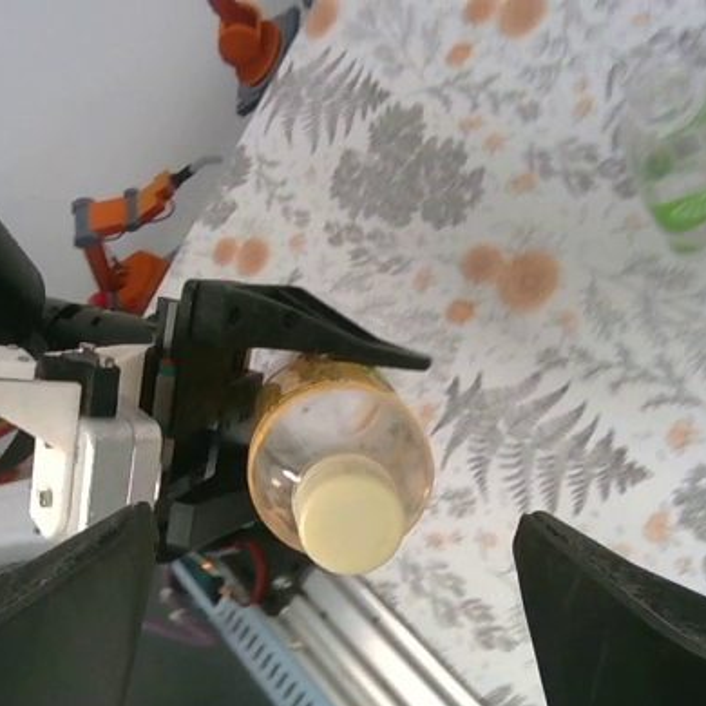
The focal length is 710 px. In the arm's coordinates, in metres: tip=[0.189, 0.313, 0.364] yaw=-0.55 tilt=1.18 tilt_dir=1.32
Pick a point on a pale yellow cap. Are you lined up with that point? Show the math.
Pale yellow cap: at (353, 516)
Spot straight below the gripper: (675, 568)
Offset right in the picture ≈ -0.021 m
Offset up in the picture ≈ 0.006 m
Picture right, in the arm's axes = (cos(yaw), sin(yaw)) = (cos(-0.55), sin(-0.55)) = (0.853, -0.523)
Picture up, in the arm's axes = (-sin(yaw), cos(yaw)) = (0.523, 0.853)
Move = offset right × picture right + offset up × picture up = -0.021 × (0.853, -0.523) + 0.006 × (0.523, 0.853) = (-0.015, 0.016) m
Target = tip + move = (0.189, 0.313) + (-0.015, 0.016) = (0.174, 0.329) m
Length of the move = √((-0.015)² + 0.016²) = 0.022 m
Lined up (within 0.02 m)? 0.022 ≥ 0.02, so no
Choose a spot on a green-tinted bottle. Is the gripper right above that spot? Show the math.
Green-tinted bottle: at (697, 162)
Spot straight below the gripper: (675, 568)
Offset right in the picture ≈ 0.050 m
Offset up in the picture ≈ 0.192 m
Picture right, in the arm's axes = (cos(yaw), sin(yaw)) = (cos(-0.55), sin(-0.55)) = (0.853, -0.523)
Picture up, in the arm's axes = (-sin(yaw), cos(yaw)) = (0.523, 0.853)
Move = offset right × picture right + offset up × picture up = 0.050 × (0.853, -0.523) + 0.192 × (0.523, 0.853) = (0.143, 0.138) m
Target = tip + move = (0.189, 0.313) + (0.143, 0.138) = (0.332, 0.451) m
Length of the move = √(0.143² + 0.138²) = 0.199 m
Lined up (within 0.02 m)? 0.199 ≥ 0.02, so no
